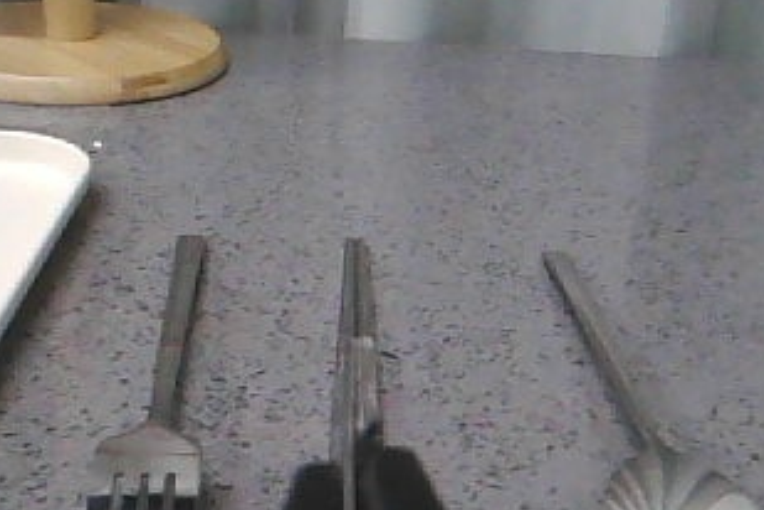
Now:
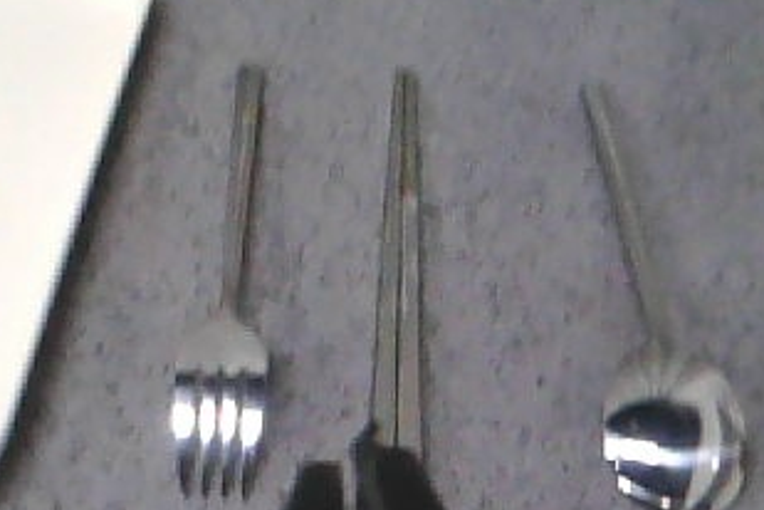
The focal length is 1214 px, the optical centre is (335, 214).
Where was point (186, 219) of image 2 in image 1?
[113, 362]
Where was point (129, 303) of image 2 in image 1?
[41, 437]
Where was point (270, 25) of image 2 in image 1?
[213, 207]
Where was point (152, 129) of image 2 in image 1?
[80, 287]
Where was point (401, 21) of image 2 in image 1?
[351, 204]
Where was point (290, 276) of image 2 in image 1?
[230, 411]
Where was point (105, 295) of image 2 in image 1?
[13, 430]
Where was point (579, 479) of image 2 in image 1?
out of view
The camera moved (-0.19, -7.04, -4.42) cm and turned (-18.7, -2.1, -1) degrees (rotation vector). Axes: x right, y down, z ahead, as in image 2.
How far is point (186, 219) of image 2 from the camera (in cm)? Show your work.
Same point in image 1: (113, 362)
Lens distortion: small
Corrected for the turn = (113, 362) rotated by (18.7, 2.1, 1) degrees = (157, -42)
Parallax in y = -42 - 219 = -261 px
Pixels from centre = -42 - 214 = -256 px
Depth = (focal length · move down - pixels from centre · move ahead) / parallax = (1214 · (-7.04) - (-256) · (-4.42)) / (-261) = (-8546.56 - 1131.52) / (-261) = -9678.08 / (-261) = 37.1 cm
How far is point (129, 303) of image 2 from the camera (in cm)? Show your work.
Same point in image 1: (41, 437)
Lens distortion: small
Corrected for the turn = (41, 437) rotated by (18.7, 2.1, 1) degrees = (89, 32)
Parallax in y = 32 - 303 = -271 px
Pixels from centre = 32 - 214 = -182 px
Depth = (focal length · move down - pixels from centre · move ahead) / parallax = (1214 · (-7.04) - (-182) · (-4.42)) / (-271) = (-8546.56 - 804.44) / (-271) = -9351 / (-271) = 34.5 cm
